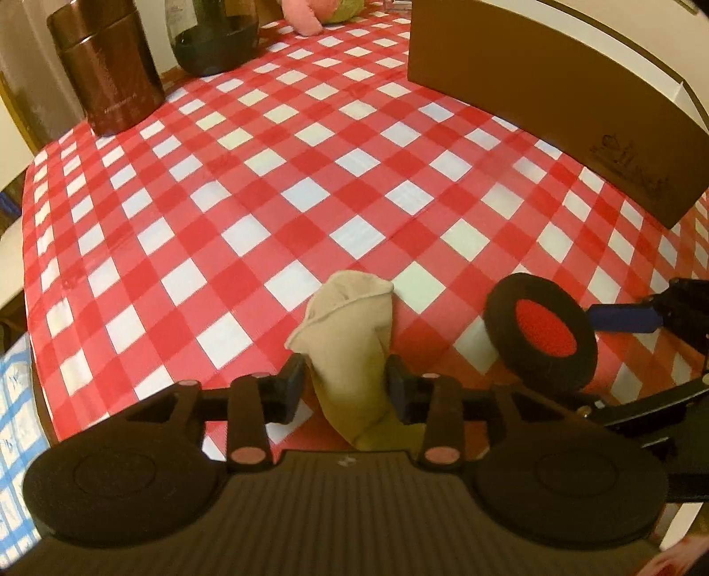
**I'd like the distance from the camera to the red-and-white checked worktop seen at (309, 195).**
The distance between the lens and the red-and-white checked worktop seen at (309, 195) is 23.9 centimetres.

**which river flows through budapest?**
the danube flows through budapest.

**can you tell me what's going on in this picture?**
a black gripper is reaching for a beige piece of fabric on a checked table, with a black and red ring-shaped object, a brown box and a few other items around it.

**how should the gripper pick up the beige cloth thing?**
gently pinch the fabric and lift

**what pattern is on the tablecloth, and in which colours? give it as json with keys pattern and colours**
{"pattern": "checked", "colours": ["red", "white"]}

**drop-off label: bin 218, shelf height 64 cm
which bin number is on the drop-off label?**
the label says bin 218.

